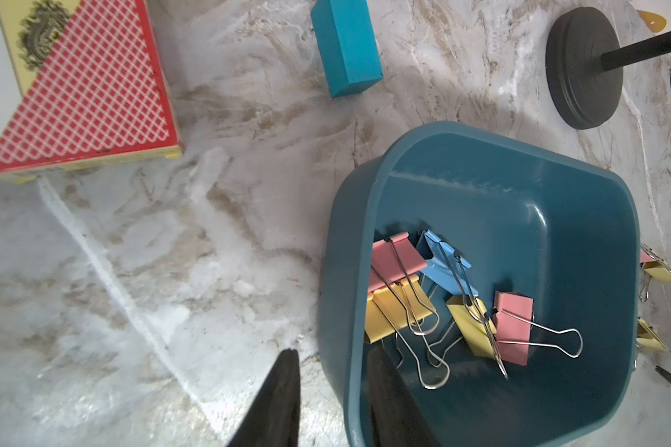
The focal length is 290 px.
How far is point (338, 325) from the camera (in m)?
0.137
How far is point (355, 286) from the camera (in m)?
0.120
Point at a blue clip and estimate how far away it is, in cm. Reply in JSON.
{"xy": [442, 264], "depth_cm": 19.4}
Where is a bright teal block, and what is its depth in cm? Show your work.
Location: (344, 32)
Edge pixels: (318, 45), (373, 32)
Size in pixels = sqrt((373 - 318)**2 + (45 - 32)**2) = 57 px
Physical size ~ 3.3 cm
Depth = focal length * physical size / size in pixels = 290 * 3.3 / 57 = 16.8 cm
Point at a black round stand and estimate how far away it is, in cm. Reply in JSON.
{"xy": [586, 59], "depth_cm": 27.9}
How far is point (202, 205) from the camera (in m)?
0.153
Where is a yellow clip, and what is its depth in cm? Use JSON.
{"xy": [379, 329], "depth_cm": 17.3}
